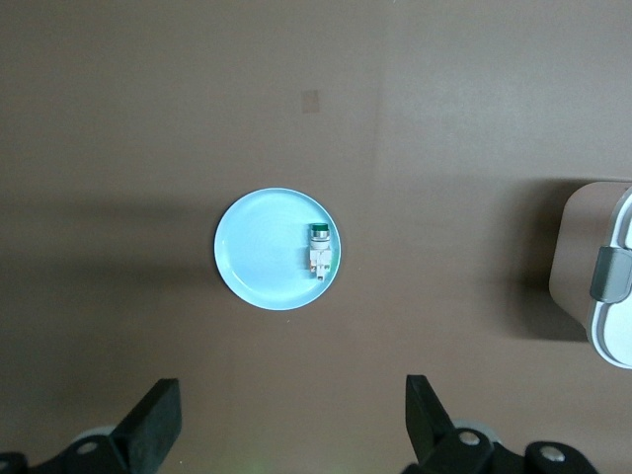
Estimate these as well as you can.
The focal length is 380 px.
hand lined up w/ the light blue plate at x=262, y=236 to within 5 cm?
no
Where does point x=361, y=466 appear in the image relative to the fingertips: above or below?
below
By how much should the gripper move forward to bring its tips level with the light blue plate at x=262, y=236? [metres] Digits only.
0.411
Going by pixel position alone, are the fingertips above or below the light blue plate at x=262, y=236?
below
